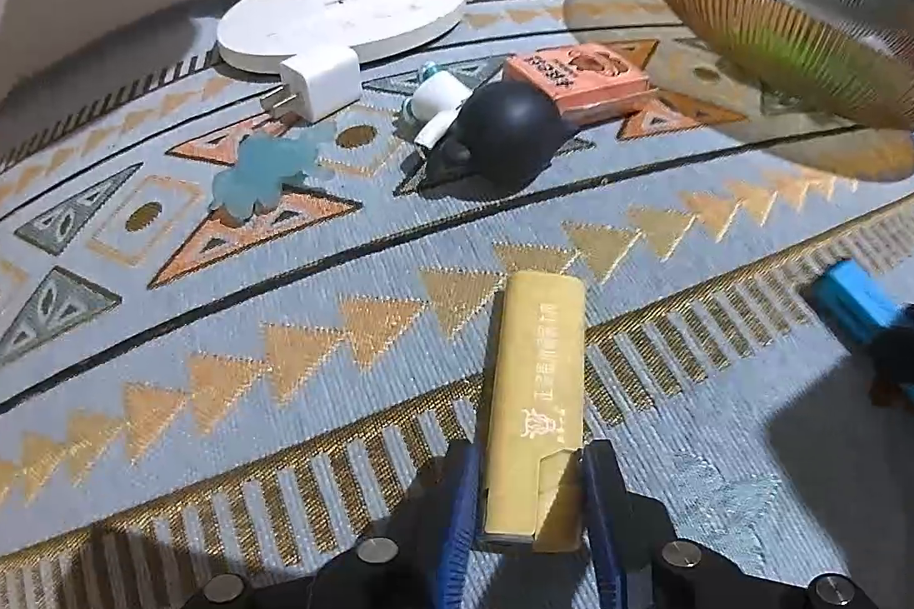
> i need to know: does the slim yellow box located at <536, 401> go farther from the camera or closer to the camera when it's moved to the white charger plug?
Farther
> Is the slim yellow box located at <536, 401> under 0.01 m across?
No
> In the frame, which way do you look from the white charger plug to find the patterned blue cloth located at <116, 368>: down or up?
Down
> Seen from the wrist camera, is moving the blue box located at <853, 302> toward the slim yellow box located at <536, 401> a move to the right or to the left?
Left
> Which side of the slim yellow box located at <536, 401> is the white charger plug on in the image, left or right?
Left
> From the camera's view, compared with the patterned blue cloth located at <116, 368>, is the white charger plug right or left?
Right
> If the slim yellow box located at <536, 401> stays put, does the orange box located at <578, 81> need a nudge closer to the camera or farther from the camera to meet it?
Closer
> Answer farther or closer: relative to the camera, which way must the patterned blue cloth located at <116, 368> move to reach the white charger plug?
Farther
